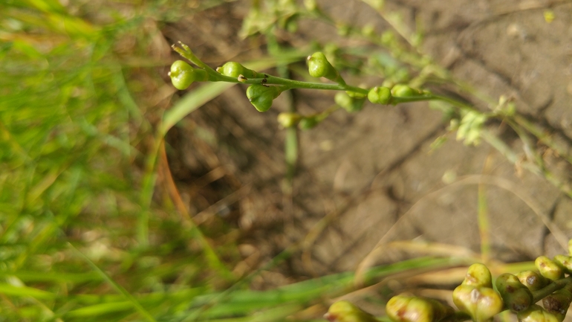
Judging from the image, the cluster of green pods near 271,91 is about 1.8 inches long.
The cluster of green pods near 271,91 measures 0.5 inches across.
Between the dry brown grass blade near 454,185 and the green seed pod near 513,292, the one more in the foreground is the green seed pod.
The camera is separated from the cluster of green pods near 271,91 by 3.6 inches.
